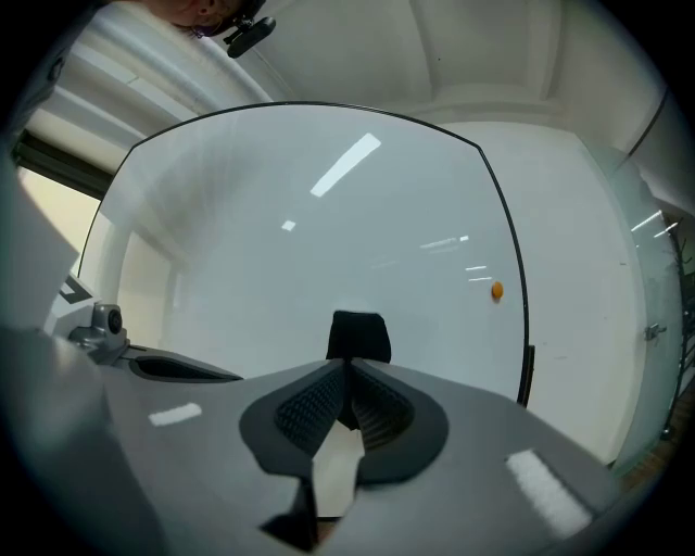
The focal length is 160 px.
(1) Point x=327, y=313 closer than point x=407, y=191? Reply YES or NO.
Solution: YES
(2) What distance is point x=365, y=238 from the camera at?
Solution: 0.23 m
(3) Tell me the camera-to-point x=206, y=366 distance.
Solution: 0.11 m
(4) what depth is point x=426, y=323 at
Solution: 0.21 m
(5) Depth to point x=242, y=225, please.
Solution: 0.21 m
